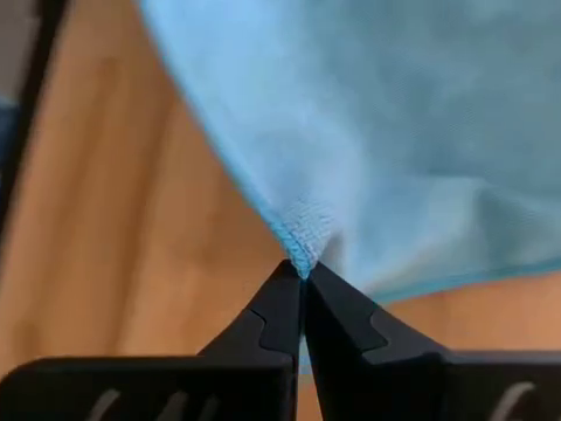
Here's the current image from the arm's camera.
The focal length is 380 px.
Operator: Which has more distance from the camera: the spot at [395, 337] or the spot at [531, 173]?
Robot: spot at [531, 173]
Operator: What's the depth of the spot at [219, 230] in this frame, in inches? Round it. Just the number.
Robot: 8
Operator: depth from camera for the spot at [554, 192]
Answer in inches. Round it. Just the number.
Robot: 7
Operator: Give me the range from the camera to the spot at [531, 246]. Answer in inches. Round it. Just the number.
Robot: 7
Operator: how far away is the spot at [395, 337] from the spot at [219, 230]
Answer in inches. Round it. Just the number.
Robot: 6
